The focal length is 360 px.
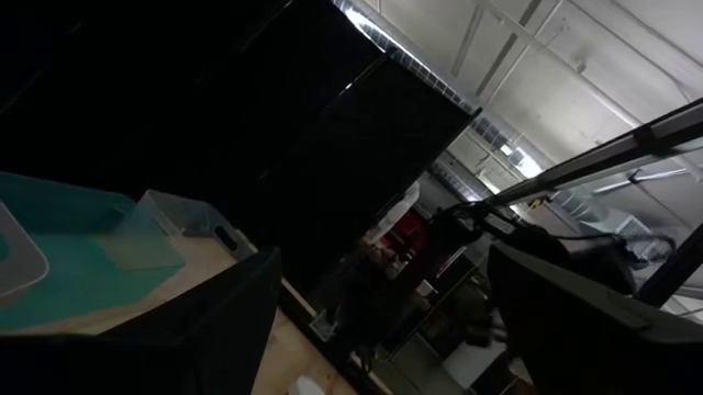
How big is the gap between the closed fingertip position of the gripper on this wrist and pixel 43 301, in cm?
33.5

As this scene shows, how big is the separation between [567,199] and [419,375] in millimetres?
2468

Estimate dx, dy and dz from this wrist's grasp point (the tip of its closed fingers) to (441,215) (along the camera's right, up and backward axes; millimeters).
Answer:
(180, -13, -670)

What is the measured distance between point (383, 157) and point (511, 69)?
2.134 metres

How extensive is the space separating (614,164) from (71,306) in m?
2.412

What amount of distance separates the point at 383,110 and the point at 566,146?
248.8cm

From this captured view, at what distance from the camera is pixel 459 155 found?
15.850 ft

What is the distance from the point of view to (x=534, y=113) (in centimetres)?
333.0

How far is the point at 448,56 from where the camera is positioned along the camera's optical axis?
3.633 metres

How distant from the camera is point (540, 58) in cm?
274.3

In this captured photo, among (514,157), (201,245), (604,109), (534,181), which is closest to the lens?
(201,245)

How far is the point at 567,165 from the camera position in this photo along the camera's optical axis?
2532 mm

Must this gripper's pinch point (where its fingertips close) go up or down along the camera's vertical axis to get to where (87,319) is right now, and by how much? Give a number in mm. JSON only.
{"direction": "down", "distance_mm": 97}

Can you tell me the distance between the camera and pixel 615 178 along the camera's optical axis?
3245 millimetres

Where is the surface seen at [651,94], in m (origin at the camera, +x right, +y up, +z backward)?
(1.947, 0.694, -2.298)

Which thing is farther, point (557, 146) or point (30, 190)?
point (557, 146)

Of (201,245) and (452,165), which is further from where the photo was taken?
(452,165)

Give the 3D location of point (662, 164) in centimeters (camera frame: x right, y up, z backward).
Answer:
(234.3, 28.0, -266.6)

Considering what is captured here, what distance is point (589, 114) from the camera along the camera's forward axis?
2.802 meters

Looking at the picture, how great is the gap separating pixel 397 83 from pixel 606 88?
1.822 m

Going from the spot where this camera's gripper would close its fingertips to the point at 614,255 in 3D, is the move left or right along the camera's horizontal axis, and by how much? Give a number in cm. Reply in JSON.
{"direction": "right", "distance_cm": 31.4}

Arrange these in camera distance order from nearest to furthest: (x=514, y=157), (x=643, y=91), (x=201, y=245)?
(x=201, y=245) → (x=643, y=91) → (x=514, y=157)

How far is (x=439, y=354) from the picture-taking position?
4447 mm

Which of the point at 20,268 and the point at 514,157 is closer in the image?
the point at 20,268

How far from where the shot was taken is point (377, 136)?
5.461ft

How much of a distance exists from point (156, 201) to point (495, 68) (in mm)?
3370

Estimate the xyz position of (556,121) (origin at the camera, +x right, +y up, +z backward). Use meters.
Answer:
(1.825, 0.720, -3.184)
